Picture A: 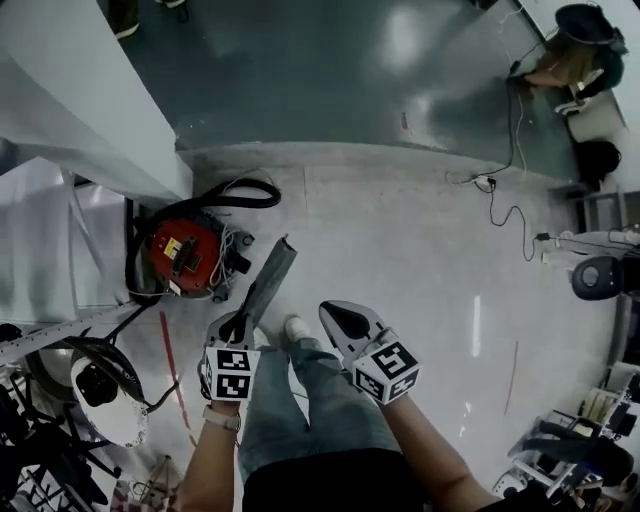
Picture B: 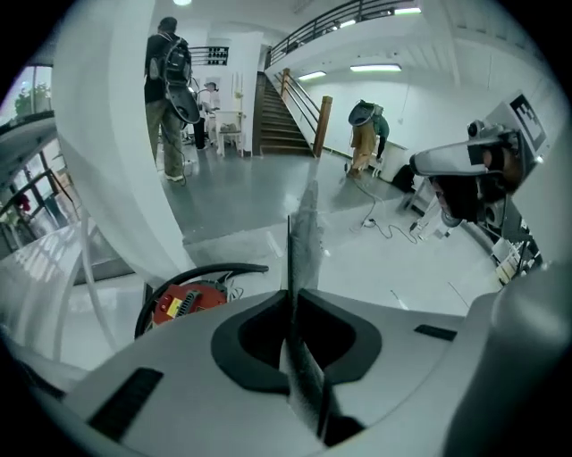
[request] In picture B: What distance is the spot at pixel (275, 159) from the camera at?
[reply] roughly 2.16 metres
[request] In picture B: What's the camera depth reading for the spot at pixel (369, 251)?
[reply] roughly 1.24 metres
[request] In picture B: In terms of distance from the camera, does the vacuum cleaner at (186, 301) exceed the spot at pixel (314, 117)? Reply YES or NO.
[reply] NO
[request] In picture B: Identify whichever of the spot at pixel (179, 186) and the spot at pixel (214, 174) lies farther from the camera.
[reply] the spot at pixel (214, 174)
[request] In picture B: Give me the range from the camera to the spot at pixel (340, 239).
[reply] roughly 1.30 metres
